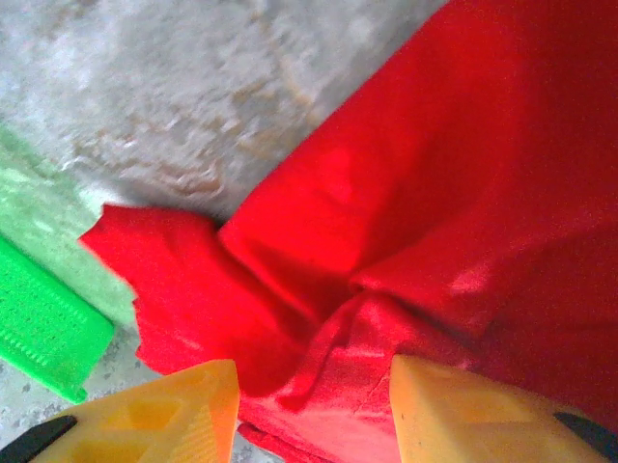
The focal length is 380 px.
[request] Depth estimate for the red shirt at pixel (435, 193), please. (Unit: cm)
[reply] 6.5 cm.
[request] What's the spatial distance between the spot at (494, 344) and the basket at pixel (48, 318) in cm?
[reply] 54.1 cm.
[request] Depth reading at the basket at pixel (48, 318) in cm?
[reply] 46.8 cm.
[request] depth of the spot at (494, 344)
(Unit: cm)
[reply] 8.1 cm.
